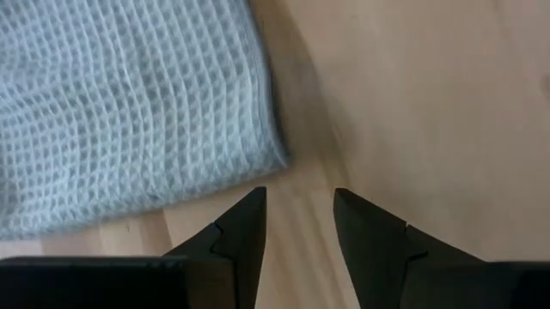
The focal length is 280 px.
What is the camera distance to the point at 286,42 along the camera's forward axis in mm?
142

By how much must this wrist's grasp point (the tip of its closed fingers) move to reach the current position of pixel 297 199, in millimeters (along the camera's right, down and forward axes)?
(0, 2, 32)

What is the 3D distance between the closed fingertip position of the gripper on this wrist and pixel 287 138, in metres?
0.04

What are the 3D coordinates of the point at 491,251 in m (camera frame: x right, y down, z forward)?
(0.092, 0.040, 0.118)

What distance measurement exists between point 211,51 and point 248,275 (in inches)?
4.39

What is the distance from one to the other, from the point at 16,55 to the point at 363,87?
202 mm

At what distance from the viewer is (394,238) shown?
0.217 feet

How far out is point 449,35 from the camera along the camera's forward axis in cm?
12.5

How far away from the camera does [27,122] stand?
0.16m

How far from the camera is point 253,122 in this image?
133mm

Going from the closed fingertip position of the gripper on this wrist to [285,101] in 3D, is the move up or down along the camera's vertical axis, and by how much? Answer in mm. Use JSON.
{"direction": "up", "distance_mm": 48}

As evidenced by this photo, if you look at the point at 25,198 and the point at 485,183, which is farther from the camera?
the point at 25,198

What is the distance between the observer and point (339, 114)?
0.14 m

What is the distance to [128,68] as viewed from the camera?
148mm

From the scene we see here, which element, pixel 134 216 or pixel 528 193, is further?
pixel 134 216

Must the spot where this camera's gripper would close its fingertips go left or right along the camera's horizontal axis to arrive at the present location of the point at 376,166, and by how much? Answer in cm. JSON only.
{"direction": "right", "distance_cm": 3.7}

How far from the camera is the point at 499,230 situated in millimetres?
117

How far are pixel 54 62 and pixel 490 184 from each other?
235 millimetres

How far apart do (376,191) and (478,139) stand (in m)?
0.05

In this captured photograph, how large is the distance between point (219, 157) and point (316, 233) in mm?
61

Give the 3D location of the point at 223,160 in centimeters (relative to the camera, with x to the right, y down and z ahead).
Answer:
(-2.6, 0.1, 13.6)

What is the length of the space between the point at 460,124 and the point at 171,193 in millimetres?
142

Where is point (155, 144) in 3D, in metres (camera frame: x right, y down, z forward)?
(-0.064, -0.007, 0.146)

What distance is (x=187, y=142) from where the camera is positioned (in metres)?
0.14
